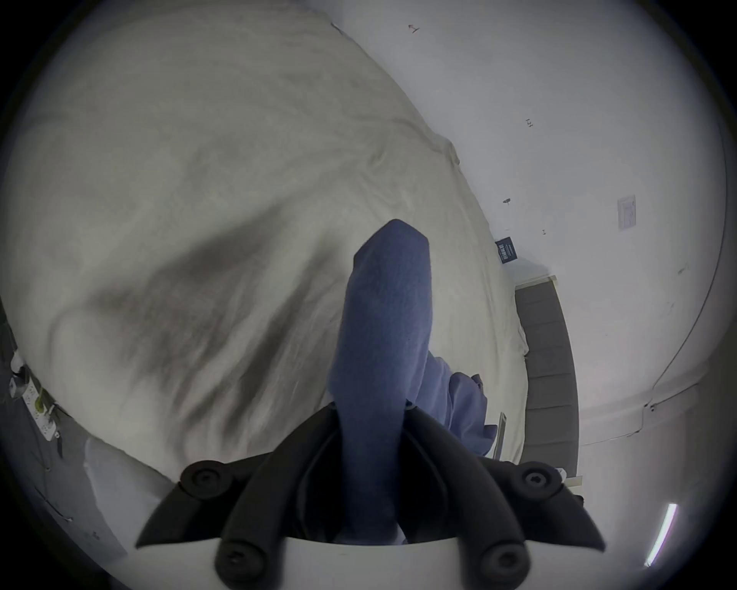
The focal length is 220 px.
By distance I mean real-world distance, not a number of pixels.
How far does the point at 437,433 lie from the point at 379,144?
0.36m

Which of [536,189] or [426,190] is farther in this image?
[536,189]

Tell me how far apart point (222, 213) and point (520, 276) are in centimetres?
158.6

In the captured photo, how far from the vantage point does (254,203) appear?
0.13 meters

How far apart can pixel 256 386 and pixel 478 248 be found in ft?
2.35

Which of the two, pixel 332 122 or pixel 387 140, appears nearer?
pixel 332 122

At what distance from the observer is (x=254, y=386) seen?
0.373 feet

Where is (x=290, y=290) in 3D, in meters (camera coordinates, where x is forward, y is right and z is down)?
(0.146, -0.055, -0.004)

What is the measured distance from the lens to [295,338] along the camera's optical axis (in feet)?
0.47

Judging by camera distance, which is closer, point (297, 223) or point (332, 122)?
point (297, 223)

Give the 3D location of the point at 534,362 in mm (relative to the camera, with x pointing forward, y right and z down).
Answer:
(843, 814, 331)

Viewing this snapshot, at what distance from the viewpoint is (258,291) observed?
0.13m

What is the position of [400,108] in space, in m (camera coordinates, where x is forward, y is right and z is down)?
(0.459, 0.089, -0.519)

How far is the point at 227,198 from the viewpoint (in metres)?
0.12

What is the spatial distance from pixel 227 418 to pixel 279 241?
0.398 ft

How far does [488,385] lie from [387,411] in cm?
52.2

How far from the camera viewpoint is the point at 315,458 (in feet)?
0.18

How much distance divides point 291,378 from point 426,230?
12.01 inches

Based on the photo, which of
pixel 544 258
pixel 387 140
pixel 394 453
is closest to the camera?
pixel 394 453

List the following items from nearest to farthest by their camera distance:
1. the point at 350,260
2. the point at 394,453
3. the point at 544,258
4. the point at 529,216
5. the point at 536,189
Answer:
the point at 394,453
the point at 350,260
the point at 536,189
the point at 529,216
the point at 544,258

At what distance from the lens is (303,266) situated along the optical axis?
6.21 inches

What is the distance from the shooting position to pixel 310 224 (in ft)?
0.56

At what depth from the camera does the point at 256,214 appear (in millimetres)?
134
